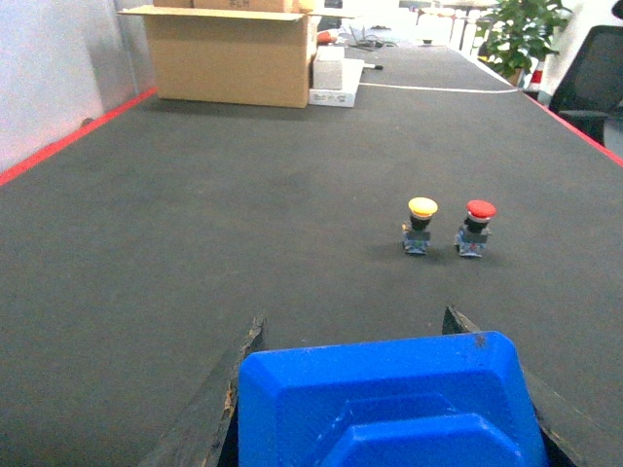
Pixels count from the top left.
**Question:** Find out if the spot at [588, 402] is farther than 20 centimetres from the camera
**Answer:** Yes.

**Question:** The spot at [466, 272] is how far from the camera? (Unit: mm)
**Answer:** 543

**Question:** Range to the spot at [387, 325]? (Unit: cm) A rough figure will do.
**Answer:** 46

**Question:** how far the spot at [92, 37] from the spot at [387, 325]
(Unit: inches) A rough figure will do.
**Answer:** 42

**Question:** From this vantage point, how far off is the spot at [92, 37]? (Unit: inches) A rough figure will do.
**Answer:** 40

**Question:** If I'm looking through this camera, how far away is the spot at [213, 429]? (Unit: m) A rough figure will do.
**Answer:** 0.06

